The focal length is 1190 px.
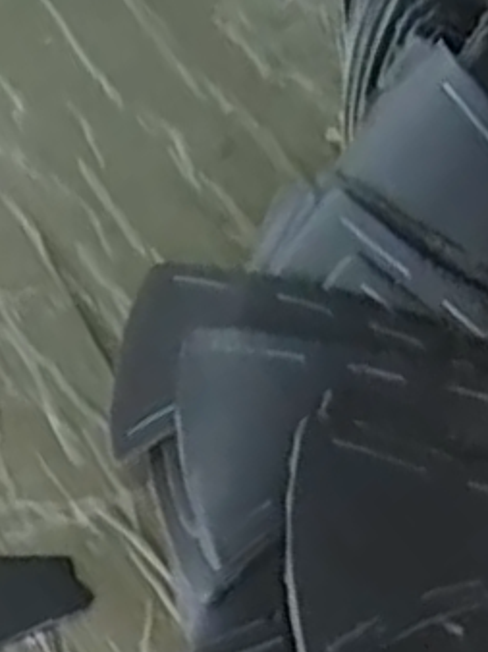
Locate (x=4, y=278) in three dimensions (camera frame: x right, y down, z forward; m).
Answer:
(-0.100, -0.020, 0.494)

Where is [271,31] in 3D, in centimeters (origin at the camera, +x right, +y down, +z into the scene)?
(1.3, -14.2, 58.3)

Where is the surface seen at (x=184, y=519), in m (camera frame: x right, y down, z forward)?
(-0.021, 0.066, 0.406)

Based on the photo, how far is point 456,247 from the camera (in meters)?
0.443

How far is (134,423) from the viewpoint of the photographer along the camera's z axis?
425mm

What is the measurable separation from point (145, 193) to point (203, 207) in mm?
27

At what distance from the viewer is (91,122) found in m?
0.546

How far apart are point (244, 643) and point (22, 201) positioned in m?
0.223

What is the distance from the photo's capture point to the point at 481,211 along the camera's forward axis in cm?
44.3

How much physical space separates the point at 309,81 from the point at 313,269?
155 millimetres

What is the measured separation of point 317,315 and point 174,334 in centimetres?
5.2

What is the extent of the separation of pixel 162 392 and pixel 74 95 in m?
0.192

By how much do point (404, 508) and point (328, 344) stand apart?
63 millimetres

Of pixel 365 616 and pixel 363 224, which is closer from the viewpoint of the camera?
pixel 365 616

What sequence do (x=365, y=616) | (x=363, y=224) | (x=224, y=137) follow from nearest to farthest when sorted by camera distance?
(x=365, y=616), (x=363, y=224), (x=224, y=137)

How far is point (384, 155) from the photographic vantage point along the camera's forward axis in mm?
447

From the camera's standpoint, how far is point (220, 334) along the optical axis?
0.426 metres

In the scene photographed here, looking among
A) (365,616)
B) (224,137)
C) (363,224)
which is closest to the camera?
(365,616)

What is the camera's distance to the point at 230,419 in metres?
0.414

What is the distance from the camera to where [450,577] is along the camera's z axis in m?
0.399

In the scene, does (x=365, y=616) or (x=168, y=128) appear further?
(x=168, y=128)

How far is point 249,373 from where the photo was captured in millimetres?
420
